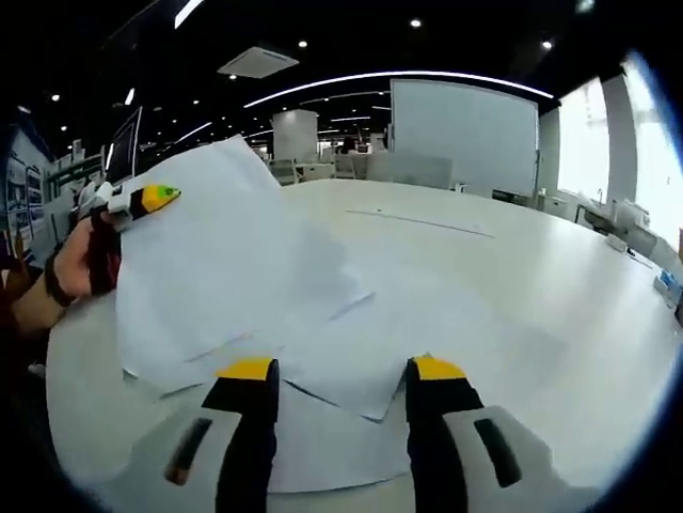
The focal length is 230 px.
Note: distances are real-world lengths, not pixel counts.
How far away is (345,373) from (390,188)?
771 millimetres

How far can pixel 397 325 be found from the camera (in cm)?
15.6

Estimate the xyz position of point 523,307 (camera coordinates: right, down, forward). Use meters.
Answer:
(0.173, 0.045, 0.159)

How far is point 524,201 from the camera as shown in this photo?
3.193 feet

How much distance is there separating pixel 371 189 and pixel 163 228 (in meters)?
0.680

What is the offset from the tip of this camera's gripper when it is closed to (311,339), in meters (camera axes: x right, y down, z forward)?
(-0.032, -0.002, 0.016)

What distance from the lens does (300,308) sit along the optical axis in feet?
0.557

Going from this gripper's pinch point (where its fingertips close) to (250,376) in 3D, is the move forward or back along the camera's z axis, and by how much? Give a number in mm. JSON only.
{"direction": "back", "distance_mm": 44}

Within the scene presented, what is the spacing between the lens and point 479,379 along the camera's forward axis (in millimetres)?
103

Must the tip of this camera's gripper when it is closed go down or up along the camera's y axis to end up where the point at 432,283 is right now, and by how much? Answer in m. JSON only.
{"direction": "up", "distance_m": 0.032}

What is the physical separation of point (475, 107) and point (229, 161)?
1289 millimetres

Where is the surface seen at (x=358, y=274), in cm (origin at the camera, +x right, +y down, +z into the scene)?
(1.6, 1.5, 22.5)

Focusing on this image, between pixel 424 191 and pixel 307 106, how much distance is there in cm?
556.0

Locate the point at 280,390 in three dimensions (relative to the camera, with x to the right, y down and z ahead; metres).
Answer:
(-0.034, 0.073, 0.106)

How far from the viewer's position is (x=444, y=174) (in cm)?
94.1

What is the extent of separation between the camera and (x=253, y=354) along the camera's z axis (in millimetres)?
127

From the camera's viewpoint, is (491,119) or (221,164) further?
(491,119)

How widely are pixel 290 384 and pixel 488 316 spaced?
0.159 metres

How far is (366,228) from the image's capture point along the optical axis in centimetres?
36.4

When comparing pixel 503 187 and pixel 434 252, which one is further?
pixel 503 187

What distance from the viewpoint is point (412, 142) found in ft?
3.598

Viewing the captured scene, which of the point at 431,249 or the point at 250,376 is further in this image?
the point at 431,249

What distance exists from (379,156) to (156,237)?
1.158 m

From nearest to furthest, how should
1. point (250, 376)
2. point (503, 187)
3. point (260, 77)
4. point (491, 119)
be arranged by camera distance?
point (250, 376) < point (491, 119) < point (503, 187) < point (260, 77)

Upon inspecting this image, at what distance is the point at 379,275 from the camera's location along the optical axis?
224 millimetres

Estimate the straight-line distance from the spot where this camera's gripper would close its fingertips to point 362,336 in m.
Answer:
0.020

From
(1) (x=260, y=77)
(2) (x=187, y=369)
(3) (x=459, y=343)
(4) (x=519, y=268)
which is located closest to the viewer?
(2) (x=187, y=369)
